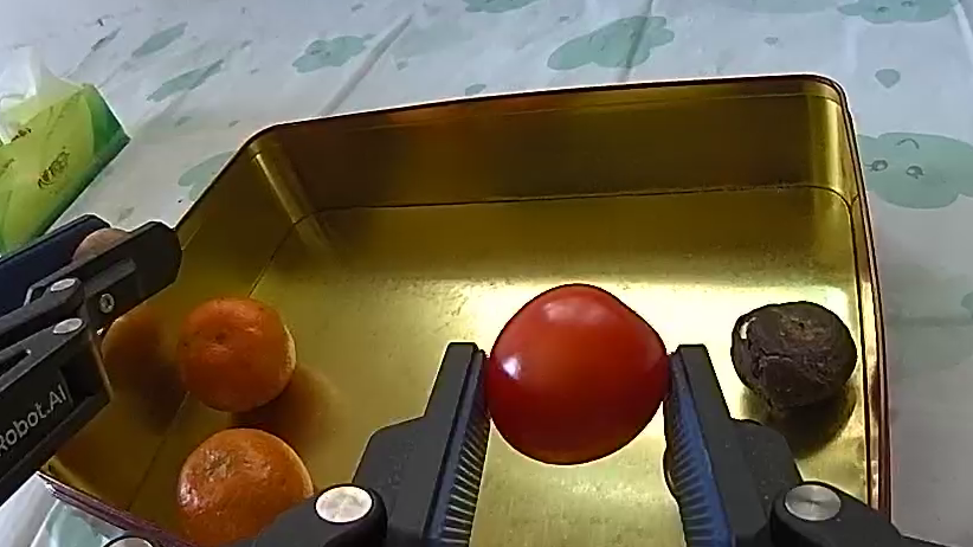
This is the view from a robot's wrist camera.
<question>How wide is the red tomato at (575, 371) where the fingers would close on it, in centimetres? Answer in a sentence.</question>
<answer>The real width of the red tomato at (575, 371) is roughly 2.7 centimetres.</answer>
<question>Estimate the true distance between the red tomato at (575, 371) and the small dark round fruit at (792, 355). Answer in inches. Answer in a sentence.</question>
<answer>The direct distance between the red tomato at (575, 371) and the small dark round fruit at (792, 355) works out to 3.5 inches.</answer>
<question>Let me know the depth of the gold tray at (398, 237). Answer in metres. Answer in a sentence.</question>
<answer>The camera is separated from the gold tray at (398, 237) by 0.288 metres.</answer>
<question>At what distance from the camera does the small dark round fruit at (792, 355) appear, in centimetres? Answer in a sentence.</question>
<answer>The small dark round fruit at (792, 355) appears at a camera distance of 17.5 centimetres.</answer>
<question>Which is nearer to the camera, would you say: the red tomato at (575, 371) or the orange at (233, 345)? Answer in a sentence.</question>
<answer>Weighing the red tomato at (575, 371) against the orange at (233, 345) for camera distance, the nearer is the red tomato.</answer>
